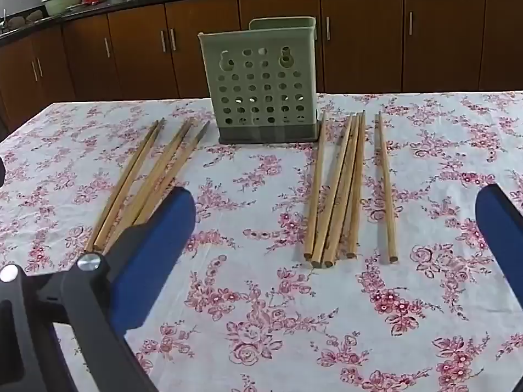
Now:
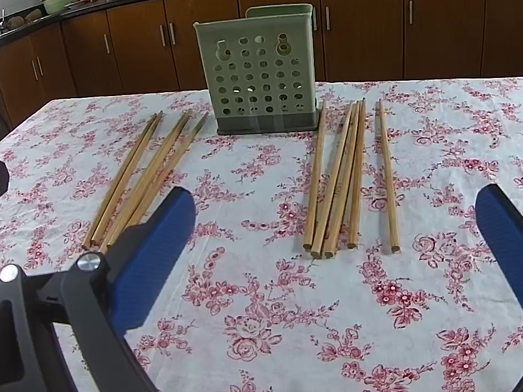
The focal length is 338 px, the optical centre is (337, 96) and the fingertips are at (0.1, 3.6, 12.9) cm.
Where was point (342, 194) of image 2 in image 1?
[342, 204]
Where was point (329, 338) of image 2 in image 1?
[328, 344]
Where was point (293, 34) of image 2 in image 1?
[296, 47]
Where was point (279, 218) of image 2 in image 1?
[280, 227]
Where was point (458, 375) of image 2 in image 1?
[453, 381]
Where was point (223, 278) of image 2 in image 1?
[225, 285]
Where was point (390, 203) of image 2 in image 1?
[389, 215]
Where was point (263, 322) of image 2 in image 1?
[264, 328]
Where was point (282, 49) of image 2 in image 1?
[284, 61]
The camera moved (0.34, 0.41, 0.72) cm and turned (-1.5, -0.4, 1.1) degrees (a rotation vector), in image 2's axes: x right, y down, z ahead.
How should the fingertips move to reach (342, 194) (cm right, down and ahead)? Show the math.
Match in image 1: (342, 204)
Lens distortion: small
Corrected for the turn = (342, 204) rotated by (1.5, 0.4, -1.1) degrees = (346, 194)
Disparity in x = 346 - 342 = 4 px, too small to triangulate
Depth by eye ≈ 29.1 cm
Right of the camera ≈ 0.5 cm
Down from the camera ≈ 8.7 cm
Offset = (right, down, depth) - fingertips = (0.5, 8.7, 29.1) - (0.1, 3.6, 12.9) = (0.4, 5.1, 16.2) cm
Between the fingers? no
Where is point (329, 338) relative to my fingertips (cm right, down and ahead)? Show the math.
Match in image 1: (328, 344)
Lens distortion: too large to triangulate
Depth by eye ≈ 16.8 cm
Right of the camera ≈ -0.5 cm
Down from the camera ≈ 14.8 cm
Offset = (right, down, depth) - fingertips = (-0.5, 14.8, 16.8) - (0.1, 3.6, 12.9) = (-0.6, 11.2, 3.9) cm
Between the fingers? no
